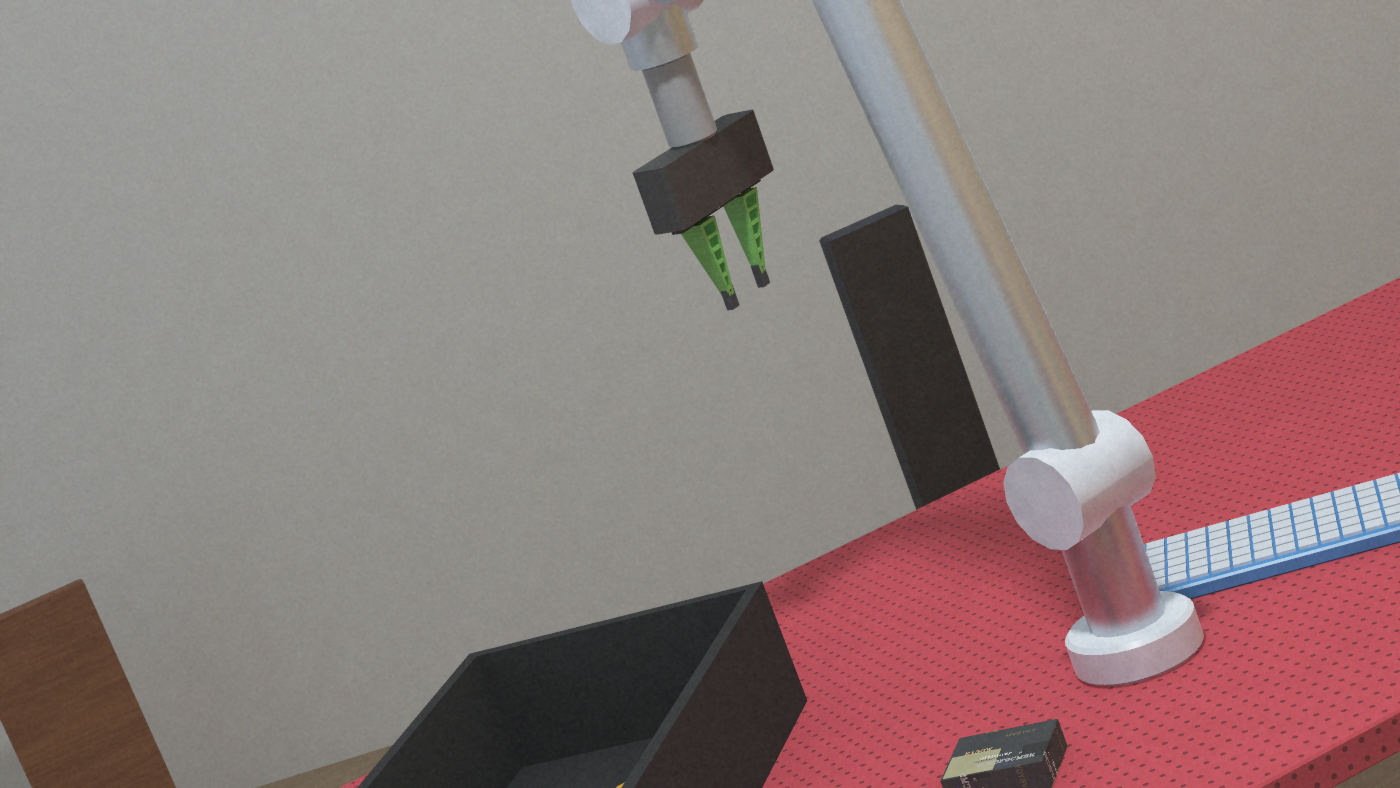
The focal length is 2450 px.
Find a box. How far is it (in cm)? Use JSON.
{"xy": [1008, 758], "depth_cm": 186.6}
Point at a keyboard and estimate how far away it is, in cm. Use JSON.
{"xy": [1279, 539], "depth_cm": 211.3}
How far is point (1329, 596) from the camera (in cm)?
200.3
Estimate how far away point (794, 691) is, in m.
2.176
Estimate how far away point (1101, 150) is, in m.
4.208
